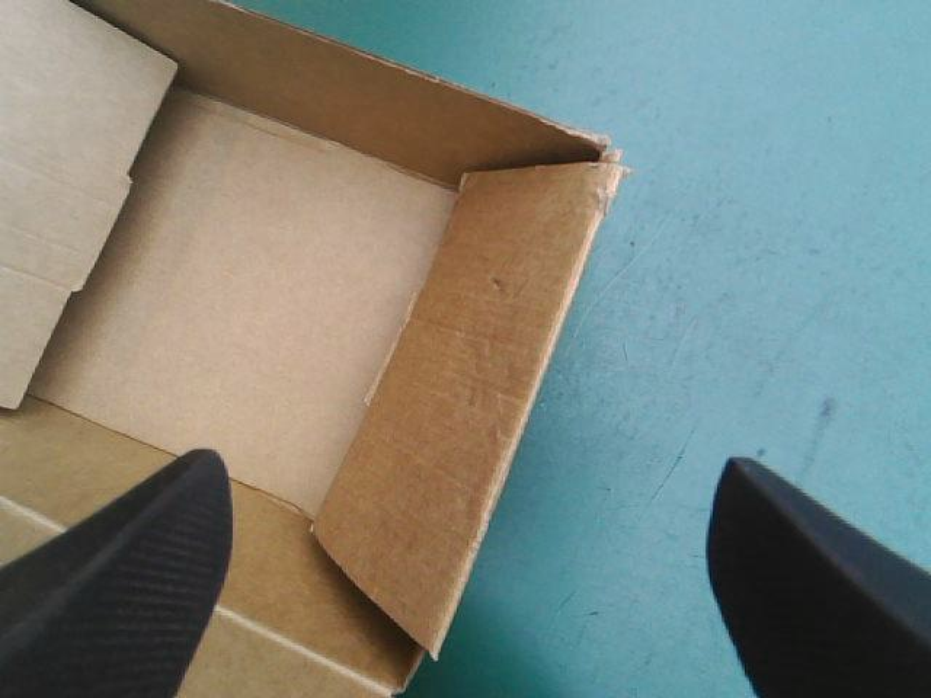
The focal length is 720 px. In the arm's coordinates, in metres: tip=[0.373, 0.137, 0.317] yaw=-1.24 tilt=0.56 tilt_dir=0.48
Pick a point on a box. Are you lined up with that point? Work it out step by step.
Box: pixel (325, 298)
Where the gripper would land: (496, 482)
Offset right in the picture: about -0.093 m
Offset up in the picture: about 0.085 m
Picture right, in the arm's axes = (cos(yaw), sin(yaw)) = (cos(-1.24), sin(-1.24)) = (0.325, -0.946)
Picture up, in the arm's axes = (-sin(yaw), cos(yaw)) = (0.946, 0.325)
Move = offset right * picture right + offset up * picture up = -0.093 * (0.325, -0.946) + 0.085 * (0.946, 0.325) = (0.050, 0.116) m
New position = tip + move = (0.373, 0.137) + (0.050, 0.116) = (0.423, 0.253) m
Distance to move = sqrt(0.050^2 + 0.116^2) = 0.126 m
Lined up (within 0.02 m)? 0.126 >= 0.02, so no
